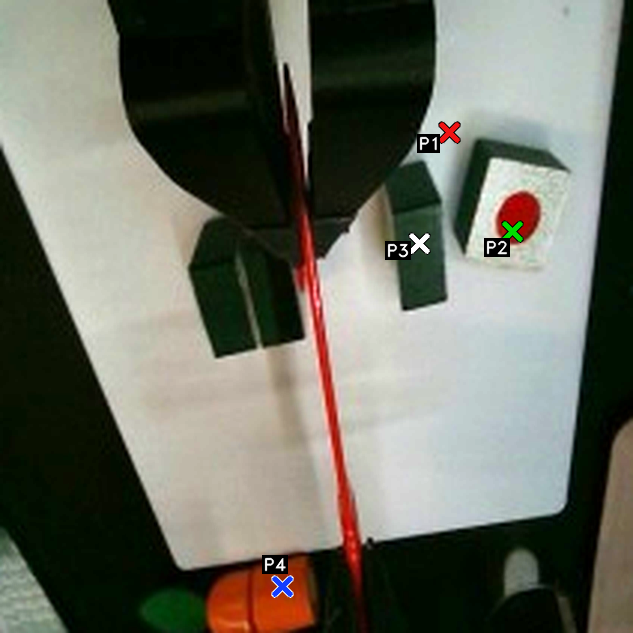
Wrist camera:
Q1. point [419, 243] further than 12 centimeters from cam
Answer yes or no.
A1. yes

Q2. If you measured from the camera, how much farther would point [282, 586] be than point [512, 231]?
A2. 12 centimeters

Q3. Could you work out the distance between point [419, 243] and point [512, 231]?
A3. 4 centimeters

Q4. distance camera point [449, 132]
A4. 20 centimeters

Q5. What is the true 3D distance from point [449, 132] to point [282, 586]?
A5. 25 centimeters

